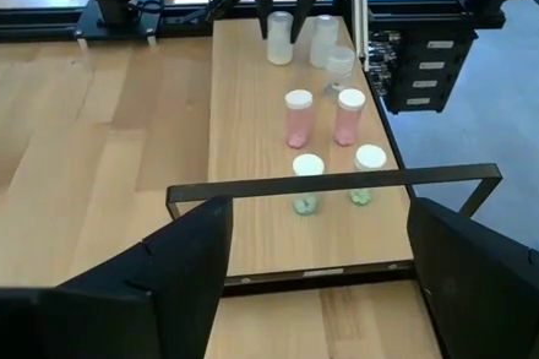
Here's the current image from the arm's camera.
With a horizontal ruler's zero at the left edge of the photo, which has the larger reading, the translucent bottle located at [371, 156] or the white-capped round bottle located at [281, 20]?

the translucent bottle

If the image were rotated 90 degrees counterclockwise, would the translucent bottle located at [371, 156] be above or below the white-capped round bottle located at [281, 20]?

above

